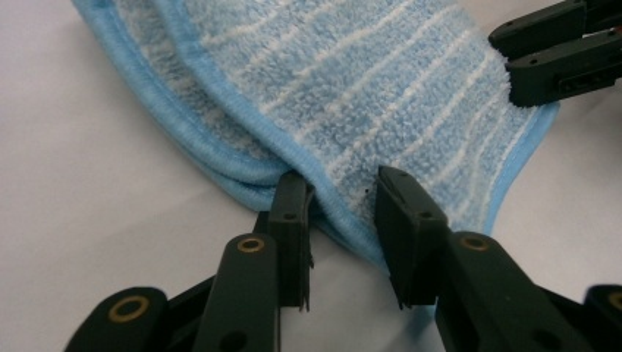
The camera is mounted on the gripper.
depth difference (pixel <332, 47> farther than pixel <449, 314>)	37 mm
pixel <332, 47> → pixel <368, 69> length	16 mm
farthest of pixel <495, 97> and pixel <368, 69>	Pixel <495, 97>
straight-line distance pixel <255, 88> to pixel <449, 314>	76 mm
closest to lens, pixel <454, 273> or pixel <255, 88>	Pixel <454, 273>
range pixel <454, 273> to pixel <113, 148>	110 mm
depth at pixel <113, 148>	108 mm
